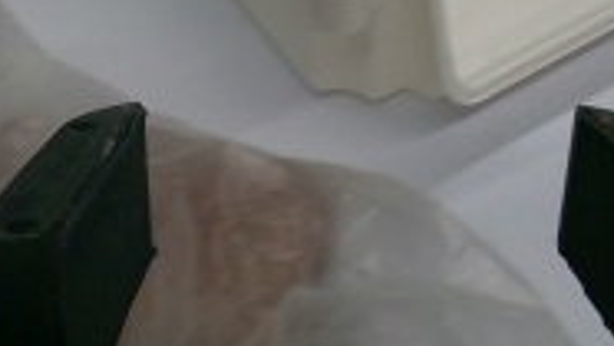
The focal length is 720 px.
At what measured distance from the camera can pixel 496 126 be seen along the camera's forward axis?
256 mm

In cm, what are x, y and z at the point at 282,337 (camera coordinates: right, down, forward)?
(-0.7, 4.7, 20.8)

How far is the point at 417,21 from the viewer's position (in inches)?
8.53

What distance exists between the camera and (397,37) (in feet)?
0.738

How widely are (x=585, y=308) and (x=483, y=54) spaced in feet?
0.341

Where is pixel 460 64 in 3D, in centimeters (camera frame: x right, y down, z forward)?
(5.8, -4.2, 27.2)

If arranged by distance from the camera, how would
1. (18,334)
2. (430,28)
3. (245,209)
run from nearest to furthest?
1. (18,334)
2. (430,28)
3. (245,209)

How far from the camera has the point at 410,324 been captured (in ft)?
0.681

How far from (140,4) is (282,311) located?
15.2cm

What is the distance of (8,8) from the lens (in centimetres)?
29.6

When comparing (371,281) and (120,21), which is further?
(120,21)

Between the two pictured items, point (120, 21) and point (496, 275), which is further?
point (120, 21)

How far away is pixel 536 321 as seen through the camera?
0.690 feet

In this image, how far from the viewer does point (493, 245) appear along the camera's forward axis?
9.05 inches

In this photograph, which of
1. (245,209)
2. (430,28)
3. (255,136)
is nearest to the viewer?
(430,28)

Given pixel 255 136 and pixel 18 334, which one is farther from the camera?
pixel 255 136

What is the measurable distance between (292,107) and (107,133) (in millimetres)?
174

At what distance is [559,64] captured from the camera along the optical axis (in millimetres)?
271

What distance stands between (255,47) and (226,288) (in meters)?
0.105

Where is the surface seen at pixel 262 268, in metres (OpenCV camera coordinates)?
(-0.014, 0.029, 0.219)

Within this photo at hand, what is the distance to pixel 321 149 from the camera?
0.252m

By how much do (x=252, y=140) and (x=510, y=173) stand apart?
89 mm

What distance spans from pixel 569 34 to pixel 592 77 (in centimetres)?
2.7
